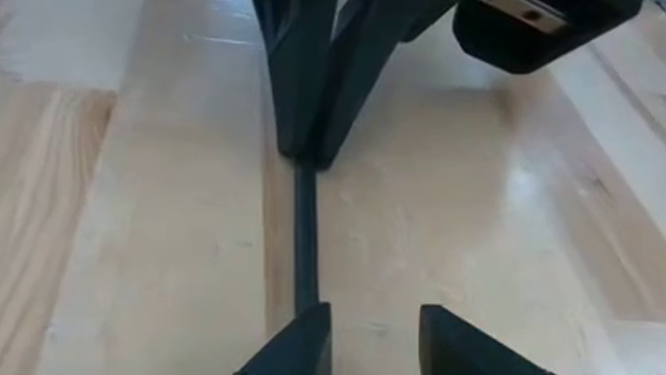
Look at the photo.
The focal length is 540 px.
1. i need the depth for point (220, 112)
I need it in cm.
17.0 centimeters.
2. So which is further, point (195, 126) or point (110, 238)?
Point (195, 126).
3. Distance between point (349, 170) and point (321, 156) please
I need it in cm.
1.1 centimeters.
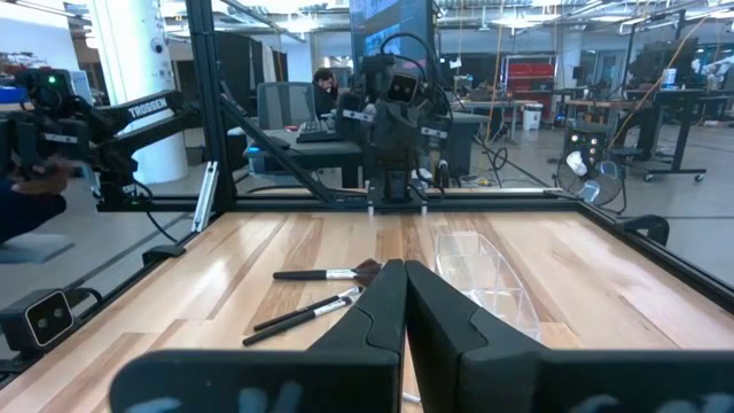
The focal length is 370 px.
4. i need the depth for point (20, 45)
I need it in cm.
408.6 centimeters.
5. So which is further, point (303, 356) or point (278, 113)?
Point (278, 113).
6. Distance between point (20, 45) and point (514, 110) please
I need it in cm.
558.8 centimeters.
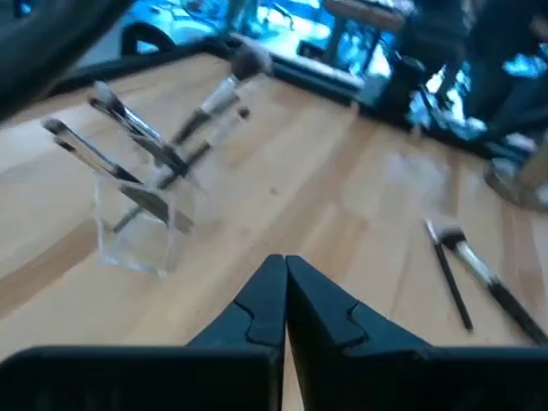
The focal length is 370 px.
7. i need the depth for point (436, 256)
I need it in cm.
37.3 centimeters.
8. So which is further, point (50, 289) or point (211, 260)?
Point (211, 260).
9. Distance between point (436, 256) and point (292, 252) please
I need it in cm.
15.0 centimeters.
